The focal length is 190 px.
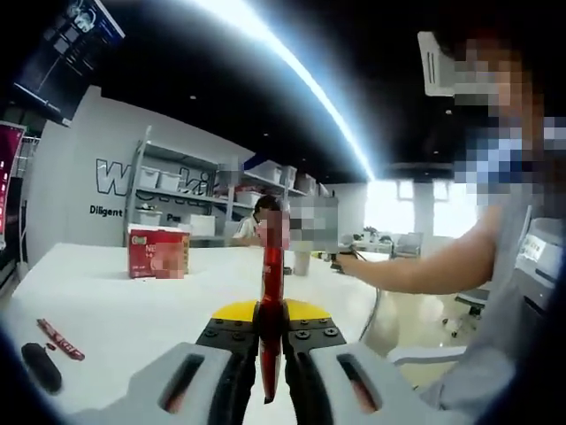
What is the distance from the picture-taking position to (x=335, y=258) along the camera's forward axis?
0.698 meters

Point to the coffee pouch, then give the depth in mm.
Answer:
[272, 292], 99 mm

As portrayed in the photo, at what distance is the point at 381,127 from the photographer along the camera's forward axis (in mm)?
2699

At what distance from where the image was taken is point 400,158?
3.746 m

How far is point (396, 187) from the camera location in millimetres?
4719

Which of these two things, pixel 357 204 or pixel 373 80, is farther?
pixel 357 204

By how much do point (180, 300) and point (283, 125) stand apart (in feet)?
10.594

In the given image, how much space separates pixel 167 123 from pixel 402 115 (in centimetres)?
383.5

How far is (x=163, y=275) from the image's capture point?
22.23 inches

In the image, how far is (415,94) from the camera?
157.6 centimetres

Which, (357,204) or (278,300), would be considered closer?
(278,300)

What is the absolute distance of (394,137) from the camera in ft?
9.555

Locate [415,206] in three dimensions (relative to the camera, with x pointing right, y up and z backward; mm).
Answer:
(4075, 221, -4366)

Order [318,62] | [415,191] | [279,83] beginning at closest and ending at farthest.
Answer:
[318,62]
[279,83]
[415,191]

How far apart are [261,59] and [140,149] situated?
2.025m

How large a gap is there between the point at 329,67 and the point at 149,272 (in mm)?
2451

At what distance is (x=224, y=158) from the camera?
11.314 ft

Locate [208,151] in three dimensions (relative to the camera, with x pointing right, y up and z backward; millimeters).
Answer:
(-1258, 1147, -3138)
